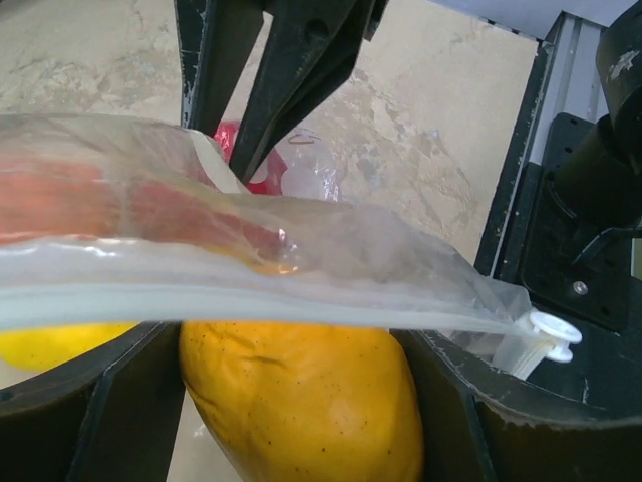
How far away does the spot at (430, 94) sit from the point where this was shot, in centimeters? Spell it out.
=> thirty-nine centimetres
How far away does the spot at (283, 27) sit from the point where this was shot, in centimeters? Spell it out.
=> fourteen centimetres
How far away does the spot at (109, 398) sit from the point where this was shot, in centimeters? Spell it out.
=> eight centimetres
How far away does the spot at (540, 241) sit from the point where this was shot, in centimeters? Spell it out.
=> thirty centimetres
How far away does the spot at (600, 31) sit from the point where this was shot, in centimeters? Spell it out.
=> forty-nine centimetres
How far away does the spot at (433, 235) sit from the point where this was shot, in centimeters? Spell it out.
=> thirty centimetres
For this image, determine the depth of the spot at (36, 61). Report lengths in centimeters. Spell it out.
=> thirty-four centimetres
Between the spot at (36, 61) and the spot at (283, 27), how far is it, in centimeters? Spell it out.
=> thirty-one centimetres
